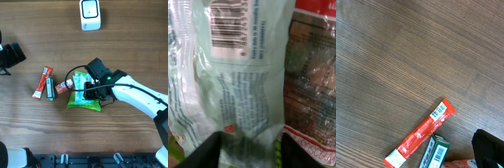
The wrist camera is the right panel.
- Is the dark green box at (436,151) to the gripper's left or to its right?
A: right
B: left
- A
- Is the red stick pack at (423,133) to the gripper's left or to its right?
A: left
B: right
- B
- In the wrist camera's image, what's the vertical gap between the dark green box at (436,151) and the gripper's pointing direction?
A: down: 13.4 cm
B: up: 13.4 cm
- A
